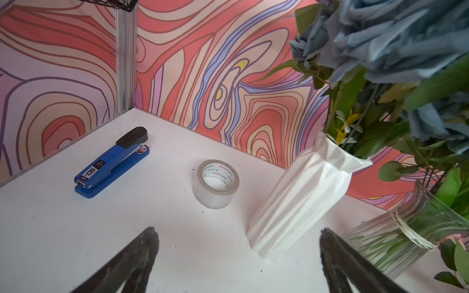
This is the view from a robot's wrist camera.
If a function returns true when its first argument is farther from the camera, does `check(the white vase, the tape roll)` return true?
no
Sweeping a vertical line from the image's left edge toward its right, would it reach the white vase before the tape roll?
no
Counting items across the picture from one side, which side, right or left, should you count from for the tape roll to be counted before the white vase?
left
Suppose a radar at the camera lens pinged once. Would the echo off the white vase arrive after the echo off the tape roll?
no
